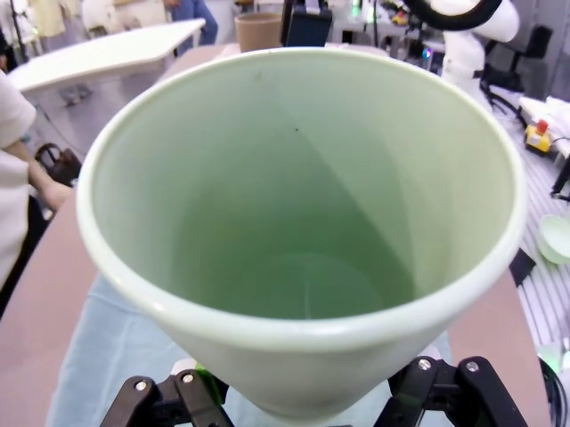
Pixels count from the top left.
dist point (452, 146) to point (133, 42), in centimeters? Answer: 146.0 cm
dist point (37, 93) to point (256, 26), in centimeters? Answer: 113.0 cm
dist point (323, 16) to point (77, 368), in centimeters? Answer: 33.3 cm
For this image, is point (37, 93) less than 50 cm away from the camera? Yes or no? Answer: No
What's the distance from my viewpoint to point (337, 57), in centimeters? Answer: 10.1 cm
